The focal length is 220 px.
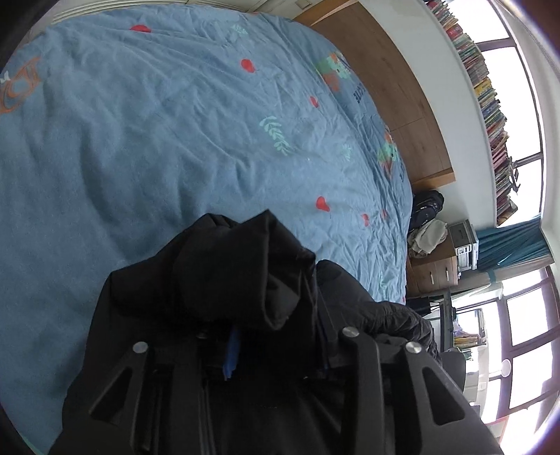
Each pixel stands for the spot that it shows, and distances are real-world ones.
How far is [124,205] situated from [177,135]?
0.341ft

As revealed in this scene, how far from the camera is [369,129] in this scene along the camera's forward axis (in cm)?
91.2

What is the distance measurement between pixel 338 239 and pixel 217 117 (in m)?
0.316

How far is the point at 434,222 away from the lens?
1.442 meters

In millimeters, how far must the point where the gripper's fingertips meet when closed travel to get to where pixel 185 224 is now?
118

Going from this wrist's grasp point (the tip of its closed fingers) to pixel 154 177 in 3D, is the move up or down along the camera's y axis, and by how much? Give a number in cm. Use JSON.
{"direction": "up", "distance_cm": 9.0}

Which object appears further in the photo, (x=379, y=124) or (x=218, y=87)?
(x=379, y=124)

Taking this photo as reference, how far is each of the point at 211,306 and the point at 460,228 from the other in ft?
6.914

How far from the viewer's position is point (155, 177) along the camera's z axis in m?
0.176

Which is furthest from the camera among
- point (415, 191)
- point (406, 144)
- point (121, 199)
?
point (415, 191)

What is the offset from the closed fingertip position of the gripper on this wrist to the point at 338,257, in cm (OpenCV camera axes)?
(12.2, 0.8, 27.9)

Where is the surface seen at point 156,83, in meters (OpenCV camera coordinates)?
(-0.156, -0.196, 0.192)

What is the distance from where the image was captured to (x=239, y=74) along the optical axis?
321mm

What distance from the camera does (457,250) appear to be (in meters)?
1.329

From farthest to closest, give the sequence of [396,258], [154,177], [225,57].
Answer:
[396,258]
[225,57]
[154,177]

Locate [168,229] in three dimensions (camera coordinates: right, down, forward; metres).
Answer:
(-0.100, -0.006, 0.181)

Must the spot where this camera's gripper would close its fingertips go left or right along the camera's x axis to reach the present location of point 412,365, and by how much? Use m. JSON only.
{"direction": "right", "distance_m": 0.049}

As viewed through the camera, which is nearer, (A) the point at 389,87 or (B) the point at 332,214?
(B) the point at 332,214

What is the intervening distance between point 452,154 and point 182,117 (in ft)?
5.593

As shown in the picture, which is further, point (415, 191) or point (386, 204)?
point (415, 191)

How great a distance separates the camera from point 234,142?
0.269 meters

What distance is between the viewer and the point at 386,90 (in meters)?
0.986

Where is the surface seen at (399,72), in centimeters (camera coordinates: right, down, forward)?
(75.1, -100.3, 87.0)

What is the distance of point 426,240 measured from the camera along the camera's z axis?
1414mm

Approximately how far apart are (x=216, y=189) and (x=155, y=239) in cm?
8.9

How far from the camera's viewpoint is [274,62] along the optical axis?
1.501 feet

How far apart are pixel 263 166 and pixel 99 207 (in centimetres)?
21.8
